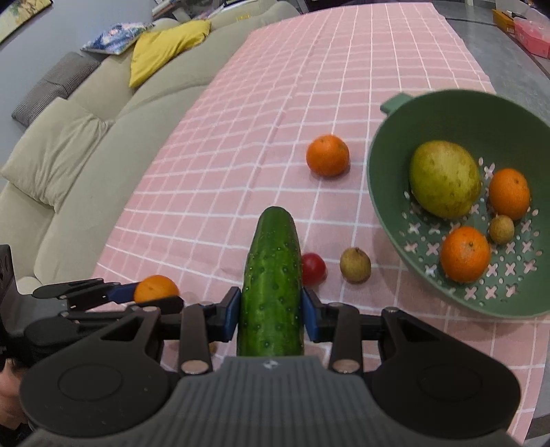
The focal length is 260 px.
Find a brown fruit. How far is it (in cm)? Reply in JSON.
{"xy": [356, 265], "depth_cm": 19.7}
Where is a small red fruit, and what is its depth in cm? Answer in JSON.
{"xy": [313, 268], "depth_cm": 21.3}
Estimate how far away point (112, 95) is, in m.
0.95
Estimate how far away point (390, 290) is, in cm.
19.6
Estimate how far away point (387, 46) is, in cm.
37.5
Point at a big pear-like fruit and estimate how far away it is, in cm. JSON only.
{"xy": [443, 179], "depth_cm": 16.1}
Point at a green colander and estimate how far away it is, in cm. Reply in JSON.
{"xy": [395, 206], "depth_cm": 20.2}
